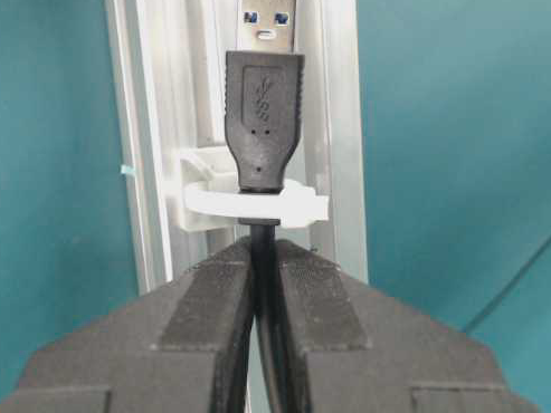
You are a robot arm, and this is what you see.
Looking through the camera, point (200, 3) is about 17.6 centimeters away.
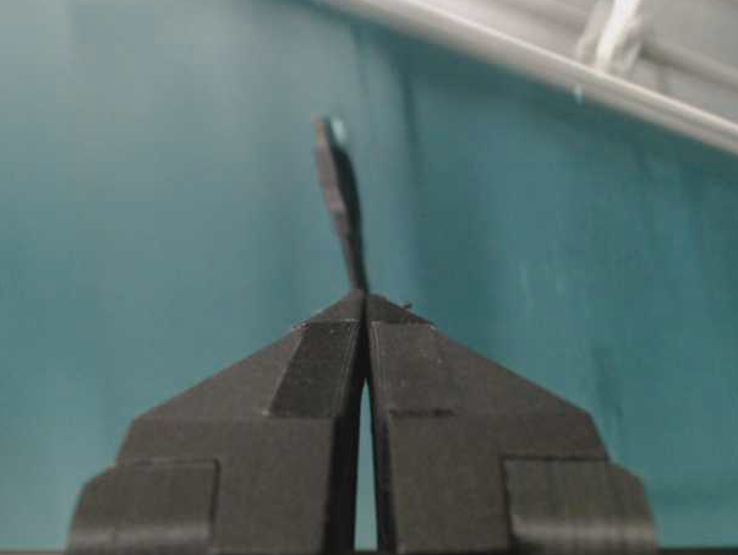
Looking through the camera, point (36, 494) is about 35.0 centimeters away.
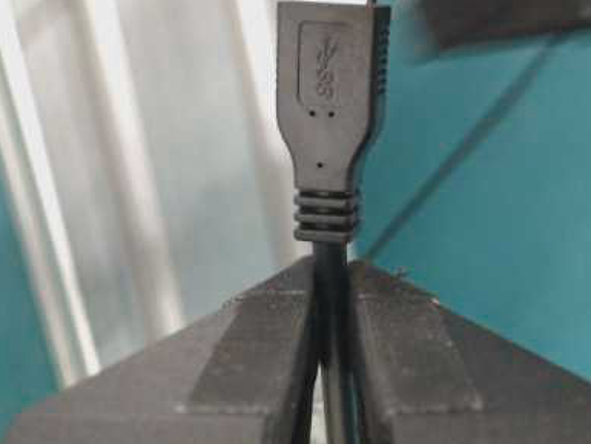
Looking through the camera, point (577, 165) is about 27.7 centimeters away.
